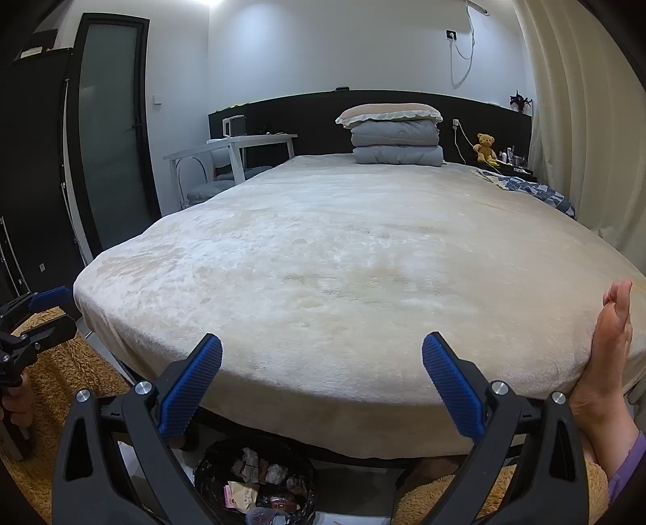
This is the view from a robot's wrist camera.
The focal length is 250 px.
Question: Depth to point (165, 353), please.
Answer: Roughly 25.8cm.

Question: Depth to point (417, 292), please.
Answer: Roughly 28.2cm.

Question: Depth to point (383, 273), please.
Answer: Roughly 32.1cm.

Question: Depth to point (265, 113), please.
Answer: Roughly 188.2cm.

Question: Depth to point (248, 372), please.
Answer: Roughly 23.2cm.

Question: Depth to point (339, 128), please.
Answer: Roughly 182.9cm.

